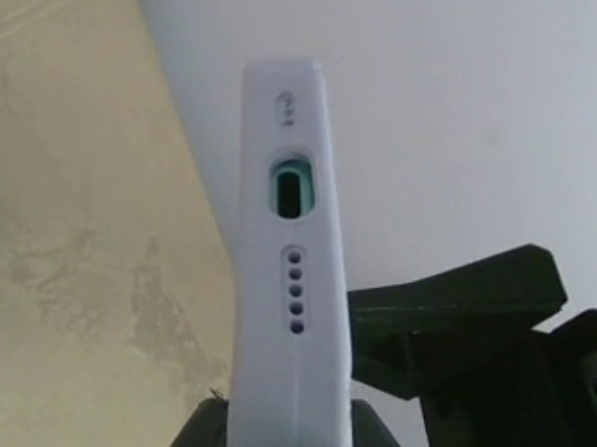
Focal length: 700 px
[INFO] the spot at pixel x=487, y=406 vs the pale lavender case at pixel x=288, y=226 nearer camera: The pale lavender case at pixel x=288, y=226
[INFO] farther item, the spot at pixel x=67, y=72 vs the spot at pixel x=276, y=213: The spot at pixel x=67, y=72
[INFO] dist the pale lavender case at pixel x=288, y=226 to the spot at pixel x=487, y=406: 6.0 inches
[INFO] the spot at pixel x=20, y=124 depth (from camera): 18.3 inches
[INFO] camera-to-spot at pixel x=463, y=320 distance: 7.5 inches
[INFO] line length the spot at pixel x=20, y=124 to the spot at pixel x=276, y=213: 16.8 inches
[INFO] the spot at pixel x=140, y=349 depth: 20.3 inches
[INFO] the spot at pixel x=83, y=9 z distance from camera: 24.2 inches
